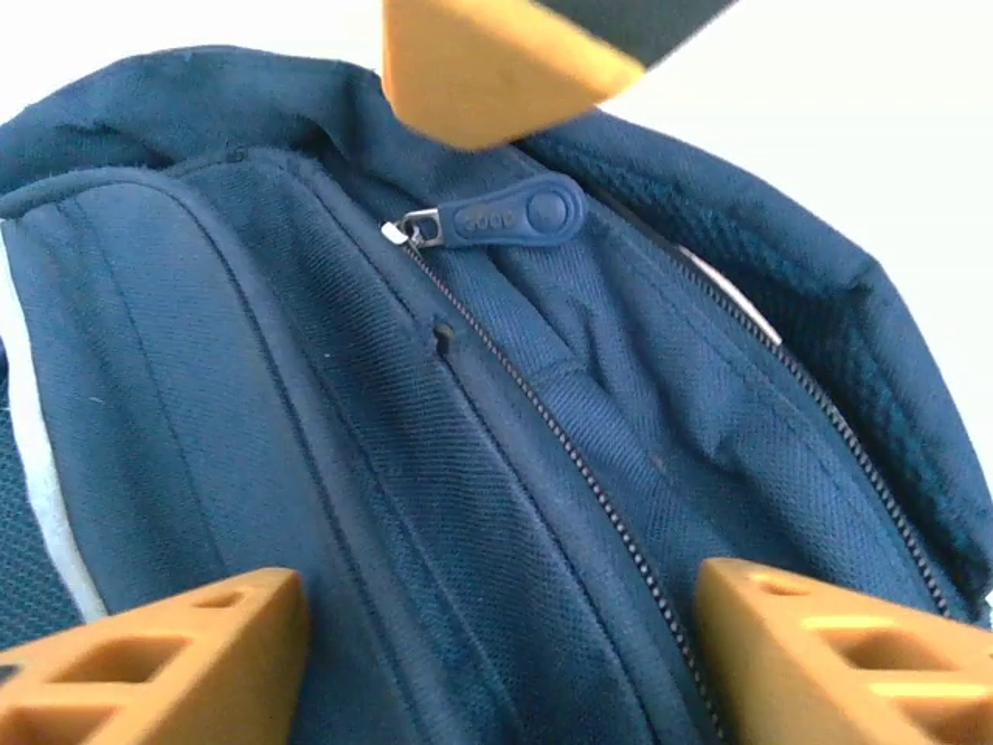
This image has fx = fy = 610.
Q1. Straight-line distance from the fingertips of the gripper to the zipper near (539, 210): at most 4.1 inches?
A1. yes

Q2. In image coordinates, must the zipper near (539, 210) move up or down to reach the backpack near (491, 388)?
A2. down

